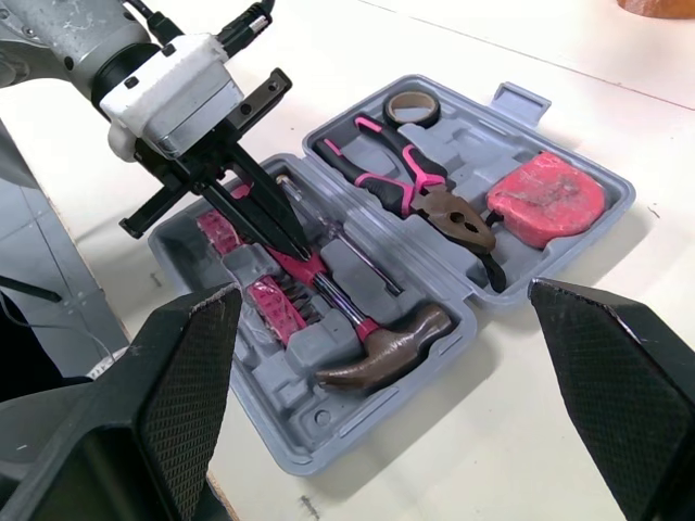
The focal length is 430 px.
In terms of the image's left and right, which way does the tape roll go to reach the tool case near column 310, row 423?
left
Versus the tape roll, is the tool case near column 310, row 423 closer or farther in camera depth?
closer
For the tool case near column 310, row 423 to reach the tape roll, which vertical direction in the image does it need to move?
up
